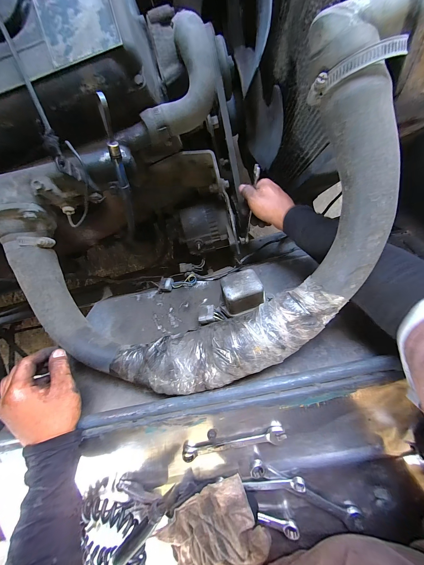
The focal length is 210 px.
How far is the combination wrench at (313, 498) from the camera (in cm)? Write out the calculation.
Edge pixels: (250, 465), (362, 522)
Physical size across the line of sight ≈ 17.2 cm
Size in the image = √((362 − 250)² + (522 − 465)²) = 126 px
Depth = focal length × physical size ÷ size in the image = 210 × 17.2 ÷ 126 = 28.7 cm
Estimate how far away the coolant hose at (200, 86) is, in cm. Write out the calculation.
Edge pixels: (196, 13), (153, 143)
Physical size across the line of sight ≈ 18.1 cm
Size in the image = √((196 − 153)² + (143 − 13)²) = 137 px
Depth = focal length × physical size ÷ size in the image = 210 × 18.1 ÷ 137 = 27.7 cm
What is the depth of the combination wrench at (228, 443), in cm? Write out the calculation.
Edge pixels: (182, 449), (283, 429)
Physical size across the line of sight ≈ 14.5 cm
Size in the image = √((283 − 182)² + (449 − 429)²) = 103 px
Depth = focal length × physical size ÷ size in the image = 210 × 14.5 ÷ 103 = 29.6 cm
